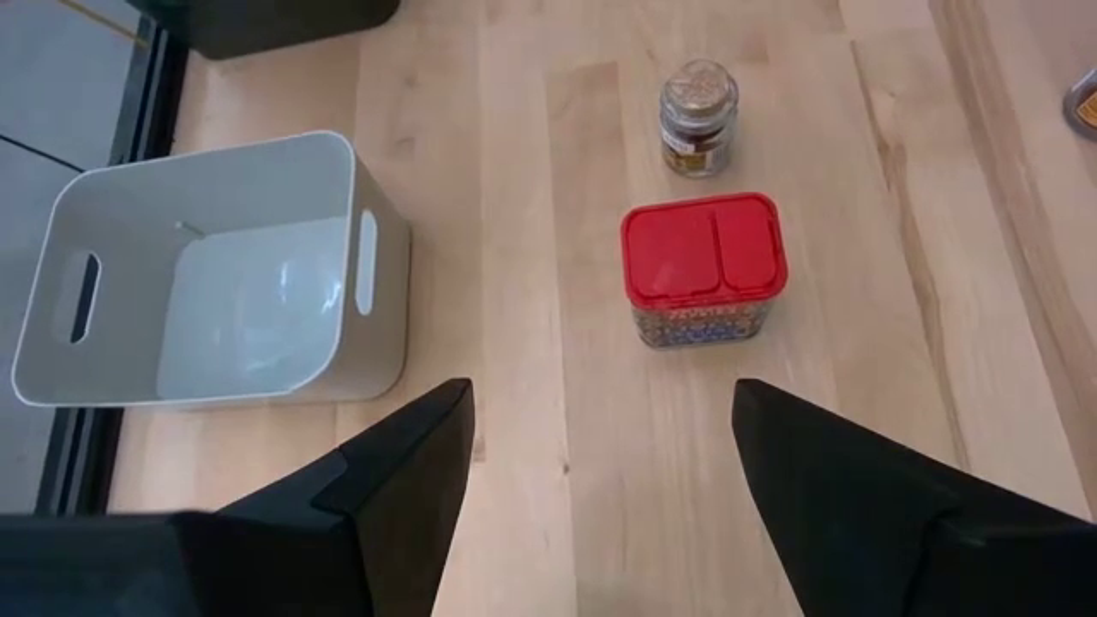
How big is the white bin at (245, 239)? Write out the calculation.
Real span ≈ 20.4 cm
Opposite edges: (39, 273), (409, 264)
Span in pixels = √((409 - 39)² + (273 - 264)²) = 370 px
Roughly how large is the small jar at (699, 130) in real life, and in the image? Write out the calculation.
Real span ≈ 6.2 cm
Opposite edges: (699, 60), (699, 175)
Span in pixels = 175 - 60 = 115 px
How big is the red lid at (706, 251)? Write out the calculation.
Real span ≈ 6.3 cm
Opposite edges: (625, 260), (780, 244)
Span in pixels = √((780 - 625)² + (260 - 244)²) = 156 px
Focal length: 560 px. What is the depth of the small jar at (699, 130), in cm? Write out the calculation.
Distance from the camera = focal length · real span / span in pixels = 560 · 6.2 / 115 = 30.2 cm
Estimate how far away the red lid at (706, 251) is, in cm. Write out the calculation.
Distance from the camera = focal length · real span / span in pixels = 560 · 6.3 / 156 = 22.6 cm
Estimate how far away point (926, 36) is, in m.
0.322
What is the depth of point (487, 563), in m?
0.290
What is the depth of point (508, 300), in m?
0.330
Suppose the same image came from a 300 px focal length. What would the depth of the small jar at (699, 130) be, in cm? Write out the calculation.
Distance from the camera = focal length · real span / span in pixels = 300 · 6.2 / 115 = 16.2 cm
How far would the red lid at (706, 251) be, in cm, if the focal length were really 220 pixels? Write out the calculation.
Distance from the camera = focal length · real span / span in pixels = 220 · 6.3 / 156 = 8.9 cm
